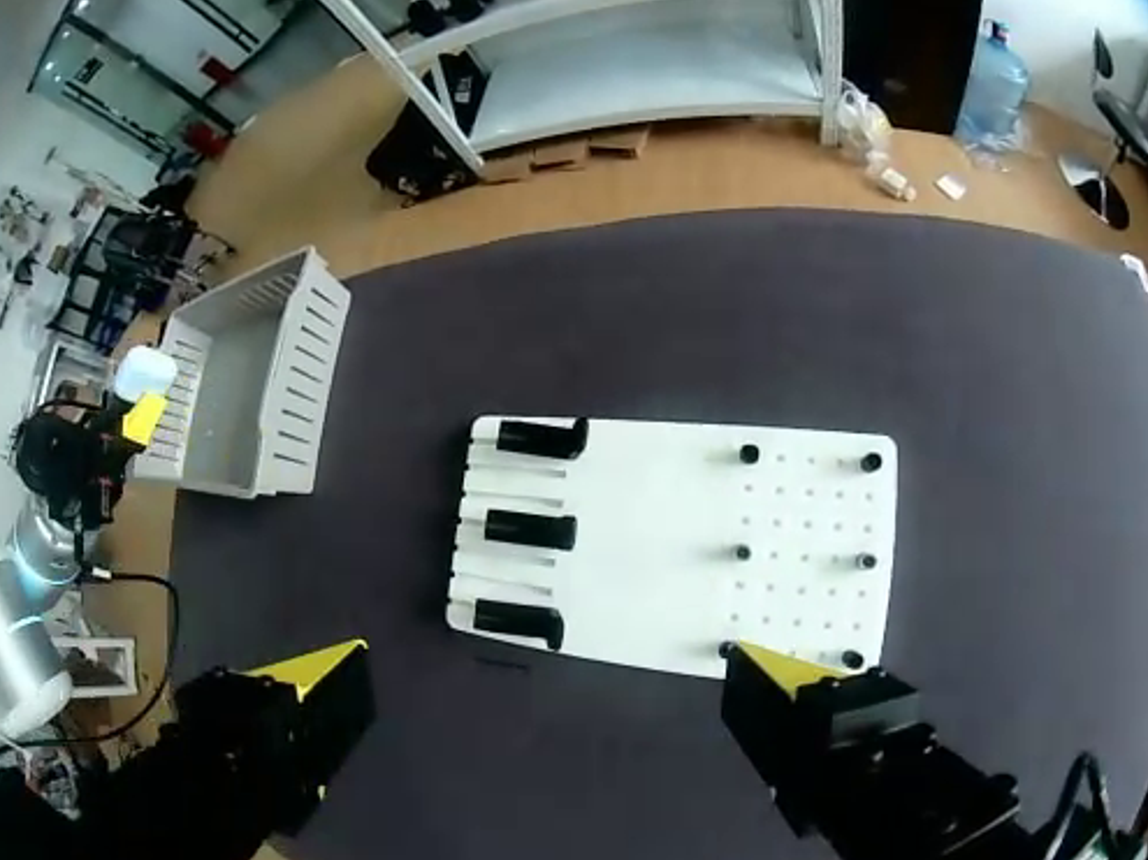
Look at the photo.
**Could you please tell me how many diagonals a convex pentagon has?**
Five diagonals

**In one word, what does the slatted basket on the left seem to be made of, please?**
Plastic

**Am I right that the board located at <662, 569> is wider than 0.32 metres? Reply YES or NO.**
NO

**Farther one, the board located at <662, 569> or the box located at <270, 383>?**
The box.

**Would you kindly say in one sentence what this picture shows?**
A robot's black and yellow gripper is positioned near a white board with black pegs and fittings on a dark work surface in a workshop-like room.

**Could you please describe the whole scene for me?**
A white board with black fittings and rows of small holes lies on a dark grey surface, with a light slatted basket to its left. Black gripper jaws with yellow tips reach in from the bottom, and part of a robot arm shows on the left. Behind the surface are a wooden-coloured floor, a metal shelf, a large blue water bottle and part of a chair.

